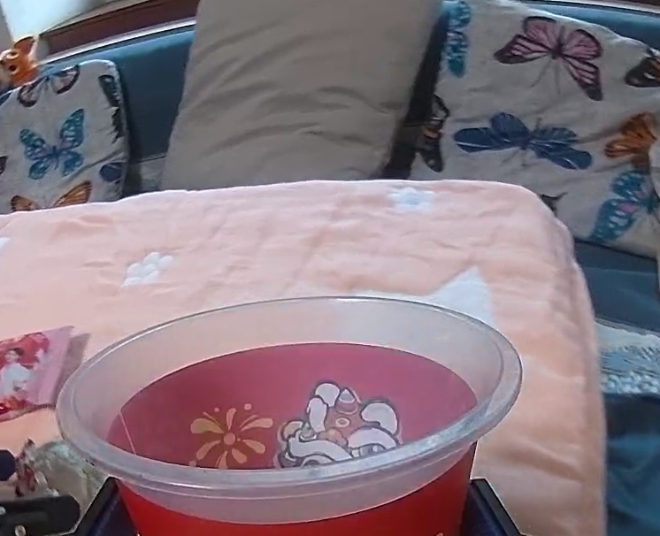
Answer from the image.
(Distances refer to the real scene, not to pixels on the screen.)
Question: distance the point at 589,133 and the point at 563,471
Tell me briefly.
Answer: I'd say 33.2 inches.

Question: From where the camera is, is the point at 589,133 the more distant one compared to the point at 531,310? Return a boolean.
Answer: true

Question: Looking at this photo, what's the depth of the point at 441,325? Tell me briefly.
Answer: Estimated at 5.2 inches.

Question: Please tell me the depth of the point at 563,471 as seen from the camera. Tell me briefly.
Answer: Maybe 9.5 inches.

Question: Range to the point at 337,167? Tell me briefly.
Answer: Looks like 41.0 inches.

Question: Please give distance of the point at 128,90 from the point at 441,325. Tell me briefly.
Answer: It's about 51.0 inches.

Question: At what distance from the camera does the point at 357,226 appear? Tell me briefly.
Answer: Close to 17.3 inches.

